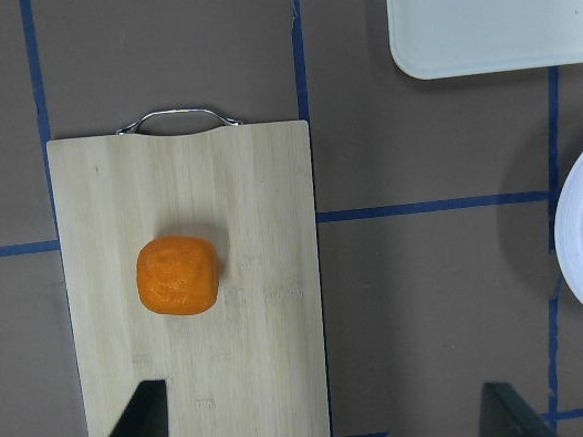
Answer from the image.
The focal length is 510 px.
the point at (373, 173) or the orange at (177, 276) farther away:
The point at (373, 173)
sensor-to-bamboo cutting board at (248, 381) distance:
50.1 cm
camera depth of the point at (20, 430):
50.3 cm
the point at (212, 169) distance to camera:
47.2 cm
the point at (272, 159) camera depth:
47.6 cm
